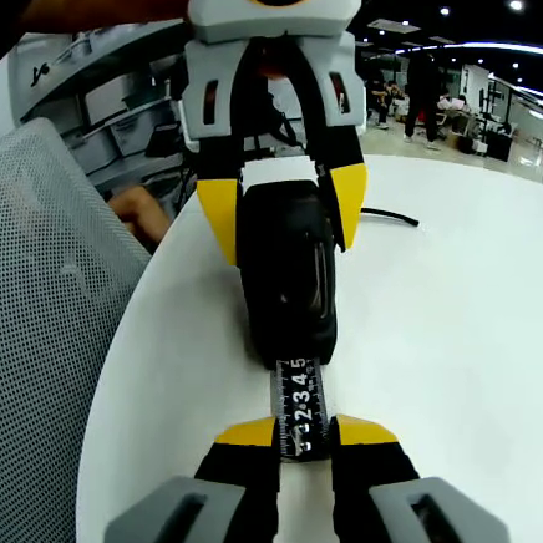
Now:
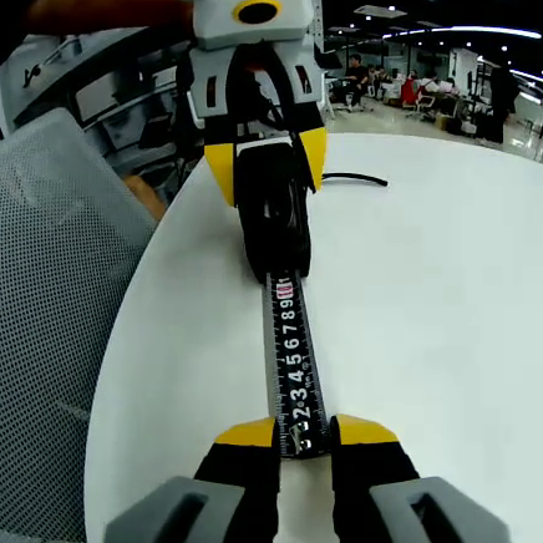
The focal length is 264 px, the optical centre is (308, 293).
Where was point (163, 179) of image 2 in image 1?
[170, 190]
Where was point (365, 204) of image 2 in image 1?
[391, 248]
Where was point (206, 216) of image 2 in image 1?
[204, 252]
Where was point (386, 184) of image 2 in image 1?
[414, 222]
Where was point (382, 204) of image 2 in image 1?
[411, 248]
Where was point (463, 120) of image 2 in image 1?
[475, 138]
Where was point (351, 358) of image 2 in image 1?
hidden
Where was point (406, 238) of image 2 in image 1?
[440, 296]
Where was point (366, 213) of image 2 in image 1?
[393, 260]
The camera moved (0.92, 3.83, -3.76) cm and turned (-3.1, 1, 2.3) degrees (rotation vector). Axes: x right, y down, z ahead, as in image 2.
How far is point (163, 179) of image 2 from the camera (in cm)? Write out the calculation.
Match in image 1: (170, 190)
Lens distortion: too large to triangulate
Depth ≈ 113.4 cm
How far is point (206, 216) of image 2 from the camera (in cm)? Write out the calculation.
Match in image 1: (204, 252)
Lens distortion: too large to triangulate
Depth ≈ 26.9 cm
